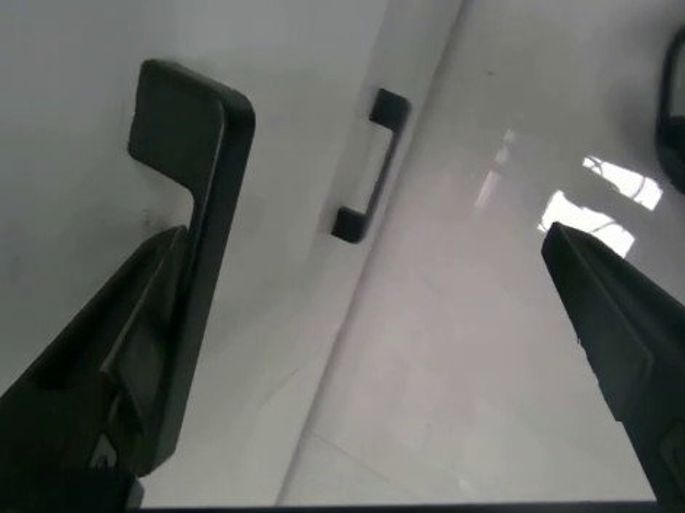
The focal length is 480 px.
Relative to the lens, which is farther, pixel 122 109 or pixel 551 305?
pixel 551 305

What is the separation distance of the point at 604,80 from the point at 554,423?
33.2 centimetres

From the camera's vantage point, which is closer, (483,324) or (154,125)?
(154,125)

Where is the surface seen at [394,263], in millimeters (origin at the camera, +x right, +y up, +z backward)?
(57, -8, -518)

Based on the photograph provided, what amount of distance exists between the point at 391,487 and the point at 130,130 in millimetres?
573

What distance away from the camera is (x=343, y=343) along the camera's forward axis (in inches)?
22.18

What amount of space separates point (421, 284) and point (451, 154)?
138mm

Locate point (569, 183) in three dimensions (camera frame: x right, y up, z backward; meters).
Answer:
(0.206, 0.066, -0.434)

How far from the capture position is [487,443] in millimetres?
522

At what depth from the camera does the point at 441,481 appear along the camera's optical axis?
0.556m

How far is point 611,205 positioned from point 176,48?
41.0 cm

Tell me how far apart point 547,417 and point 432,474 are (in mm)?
156

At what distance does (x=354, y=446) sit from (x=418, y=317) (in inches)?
7.83

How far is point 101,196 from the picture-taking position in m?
0.126

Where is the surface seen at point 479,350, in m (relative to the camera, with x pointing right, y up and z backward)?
(0.144, -0.100, -0.503)

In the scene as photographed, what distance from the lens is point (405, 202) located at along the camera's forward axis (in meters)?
0.499

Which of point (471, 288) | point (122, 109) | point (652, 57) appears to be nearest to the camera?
point (122, 109)

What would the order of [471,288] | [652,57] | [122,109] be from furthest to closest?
[471,288], [652,57], [122,109]

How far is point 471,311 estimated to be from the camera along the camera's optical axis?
1.631 feet

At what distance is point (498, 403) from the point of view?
50.8 cm

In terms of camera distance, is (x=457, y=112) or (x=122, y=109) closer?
(x=122, y=109)

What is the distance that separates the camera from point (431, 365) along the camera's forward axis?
0.529 m

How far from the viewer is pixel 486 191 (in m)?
0.465
